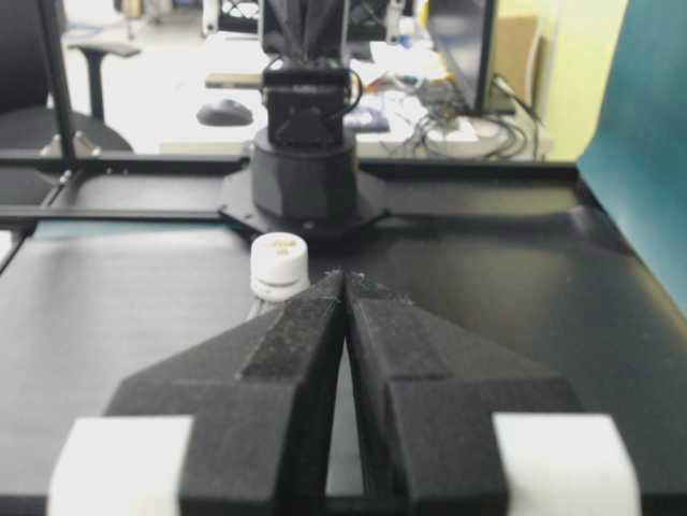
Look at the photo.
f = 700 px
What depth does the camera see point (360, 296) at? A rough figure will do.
0.13 m
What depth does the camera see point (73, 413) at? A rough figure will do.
0.52 m
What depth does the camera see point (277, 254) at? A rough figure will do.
0.37 m
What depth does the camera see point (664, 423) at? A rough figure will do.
0.53 m
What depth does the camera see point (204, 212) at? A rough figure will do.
0.77 m
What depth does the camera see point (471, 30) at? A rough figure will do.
1.06 m
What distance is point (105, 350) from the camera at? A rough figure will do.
0.58 m
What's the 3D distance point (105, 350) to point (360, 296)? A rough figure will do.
0.50 m
